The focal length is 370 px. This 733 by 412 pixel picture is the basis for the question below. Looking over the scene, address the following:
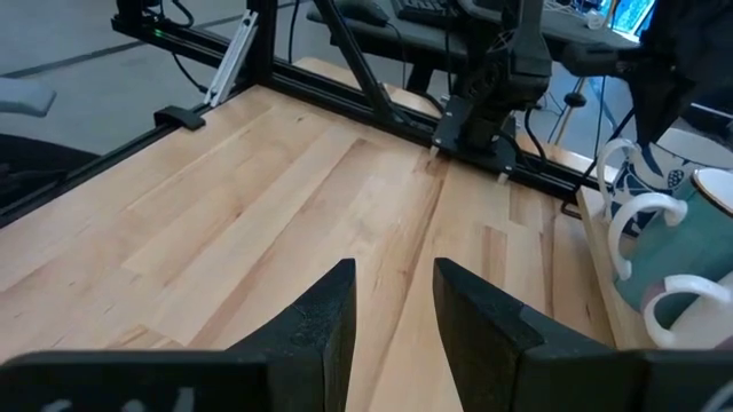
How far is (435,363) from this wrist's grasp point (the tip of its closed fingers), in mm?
230

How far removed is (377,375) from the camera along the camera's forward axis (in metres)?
0.29

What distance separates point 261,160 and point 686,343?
1.428 ft

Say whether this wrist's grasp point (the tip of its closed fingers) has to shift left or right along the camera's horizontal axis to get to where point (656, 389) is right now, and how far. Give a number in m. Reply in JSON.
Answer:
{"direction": "right", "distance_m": 0.018}

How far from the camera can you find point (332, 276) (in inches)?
3.60

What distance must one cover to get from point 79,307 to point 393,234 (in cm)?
28.4

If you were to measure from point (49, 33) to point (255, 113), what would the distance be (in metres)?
2.26

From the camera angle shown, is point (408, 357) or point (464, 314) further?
point (408, 357)

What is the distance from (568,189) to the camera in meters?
0.54

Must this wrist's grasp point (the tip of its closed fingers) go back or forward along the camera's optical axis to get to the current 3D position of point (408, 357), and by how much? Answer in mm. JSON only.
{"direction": "forward", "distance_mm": 194}

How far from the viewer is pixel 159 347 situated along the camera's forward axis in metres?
0.27

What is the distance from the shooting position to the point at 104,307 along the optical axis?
278 millimetres

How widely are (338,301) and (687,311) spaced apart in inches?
12.02

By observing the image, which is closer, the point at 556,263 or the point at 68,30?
the point at 556,263

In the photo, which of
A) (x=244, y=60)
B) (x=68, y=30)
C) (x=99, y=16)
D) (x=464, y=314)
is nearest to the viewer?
(x=464, y=314)

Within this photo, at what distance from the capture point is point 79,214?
33.6cm

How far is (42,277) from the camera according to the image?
28.4 cm

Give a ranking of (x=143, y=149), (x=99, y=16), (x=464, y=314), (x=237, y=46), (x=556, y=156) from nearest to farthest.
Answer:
(x=464, y=314) < (x=143, y=149) < (x=237, y=46) < (x=556, y=156) < (x=99, y=16)

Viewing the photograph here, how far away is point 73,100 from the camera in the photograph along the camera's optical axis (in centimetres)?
159.4

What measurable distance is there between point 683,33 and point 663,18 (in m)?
0.02

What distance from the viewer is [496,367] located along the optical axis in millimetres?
68

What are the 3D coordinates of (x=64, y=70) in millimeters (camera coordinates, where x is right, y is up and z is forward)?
(-1443, 659, 1760)

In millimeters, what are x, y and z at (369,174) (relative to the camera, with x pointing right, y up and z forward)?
(6, 43, 485)

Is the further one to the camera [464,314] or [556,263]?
[556,263]

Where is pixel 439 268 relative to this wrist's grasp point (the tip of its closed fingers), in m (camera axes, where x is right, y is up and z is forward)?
(0.009, 0.002, -0.010)

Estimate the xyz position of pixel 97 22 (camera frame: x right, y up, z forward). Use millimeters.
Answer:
(-1620, 1125, 2221)

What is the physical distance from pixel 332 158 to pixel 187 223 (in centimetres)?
20.5
